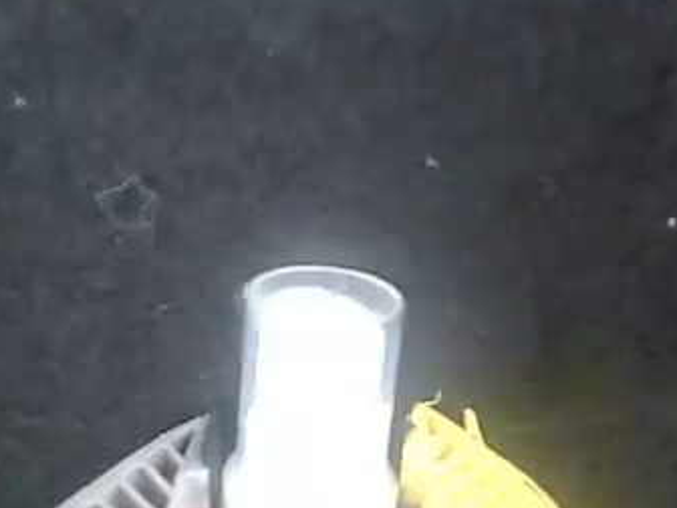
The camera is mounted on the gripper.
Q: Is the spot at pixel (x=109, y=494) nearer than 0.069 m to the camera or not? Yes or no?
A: No.
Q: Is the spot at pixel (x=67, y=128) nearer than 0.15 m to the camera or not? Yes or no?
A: Yes.
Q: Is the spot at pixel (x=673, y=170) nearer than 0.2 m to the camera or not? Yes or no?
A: Yes.
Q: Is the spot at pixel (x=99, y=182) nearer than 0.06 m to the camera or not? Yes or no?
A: No.
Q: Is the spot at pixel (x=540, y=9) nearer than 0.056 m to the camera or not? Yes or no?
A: No.
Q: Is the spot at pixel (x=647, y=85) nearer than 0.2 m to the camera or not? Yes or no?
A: Yes.
